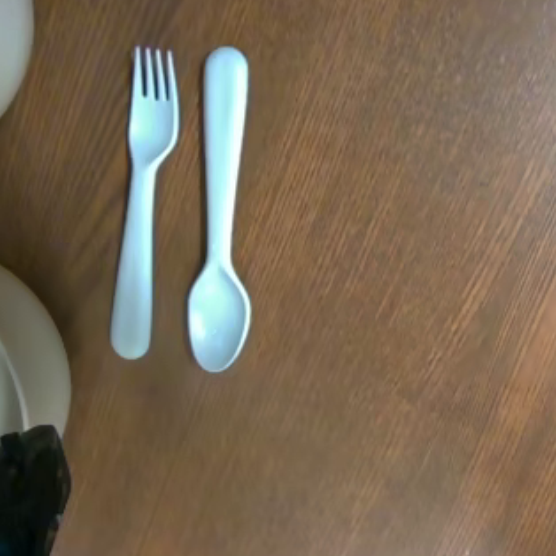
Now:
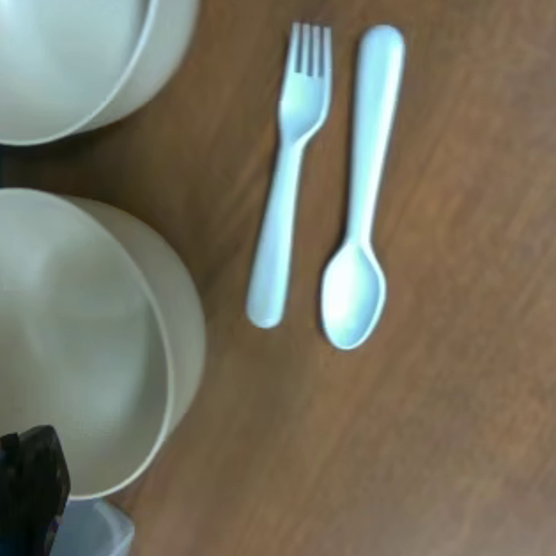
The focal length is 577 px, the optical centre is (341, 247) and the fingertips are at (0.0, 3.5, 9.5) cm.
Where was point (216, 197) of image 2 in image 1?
[71, 225]
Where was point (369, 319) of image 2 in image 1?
[237, 339]
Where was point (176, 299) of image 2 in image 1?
[28, 338]
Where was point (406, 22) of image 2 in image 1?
[248, 43]
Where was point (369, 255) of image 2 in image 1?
[231, 276]
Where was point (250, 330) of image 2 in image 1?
[118, 362]
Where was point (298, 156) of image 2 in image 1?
[151, 180]
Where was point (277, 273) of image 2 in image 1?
[140, 302]
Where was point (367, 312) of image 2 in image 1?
[235, 332]
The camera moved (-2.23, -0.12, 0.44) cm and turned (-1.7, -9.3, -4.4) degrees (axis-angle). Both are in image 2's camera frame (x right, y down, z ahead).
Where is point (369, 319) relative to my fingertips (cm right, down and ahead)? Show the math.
Same point in image 1: (237, 339)
Lens distortion: small
Without the rotation = (237, 339) rotated by (1.7, 9.3, 4.4) degrees = (326, 316)
Disparity in x = 326 − 369 = -43 px
Pixels from centre = 326 − 341 = -15 px
Depth = (focal length × move right − pixels from centre × move ahead) ÷ disparity = (577 × (-2.23) − (-15) × 0.44) ÷ (-43) = (-1286.71 − (-6.6)) ÷ (-43) = -1280.11 ÷ (-43) = 29.8 cm
Right of the camera = (x − centre x) × depth ÷ focal length = (369 − 341) × 29.8 ÷ 577 = 1.4 cm
Down from the camera = (y − centre y) × depth ÷ focal length = (319 − 247) × 29.8 ÷ 577 = 3.7 cm
From the fingertips = (right, down, depth) − fingertips = (1.4, 3.7, 29.8) − (0.0, 3.5, 9.5) = (1.4, 0.2, 20.3) cm
If I closed now, would that point be between the fingertips? no
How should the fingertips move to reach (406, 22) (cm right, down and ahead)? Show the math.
Same point in image 1: (248, 43)
Lens distortion: small
Without the rotation = (248, 43) rotated by (1.7, 9.3, 4.4) degrees = (358, 23)
Disparity in x = 358 − 406 = -48 px
Pixels from centre = 358 − 341 = 17 px
Depth = (focal length × move right − pixels from centre × move ahead) ÷ disparity = (577 × (-2.23) − 17 × 0.44) ÷ (-48) = (-1286.71 − 7.48) ÷ (-48) = -1294.19 ÷ (-48) = 27.0 cm
Right of the camera = (x − centre x) × depth ÷ focal length = (406 − 341) × 27.0 ÷ 577 = 3.0 cm
Down from the camera = (y − centre y) × depth ÷ focal length = (22 − 247) × 27.0 ÷ 577 = -10.5 cm
From the fingertips = (right, down, depth) − fingertips = (3.0, -10.5, 27.0) − (0.0, 3.5, 9.5) = (3.0, -14.0, 17.5) cm
If I closed now, would that point be between the fingertips? no
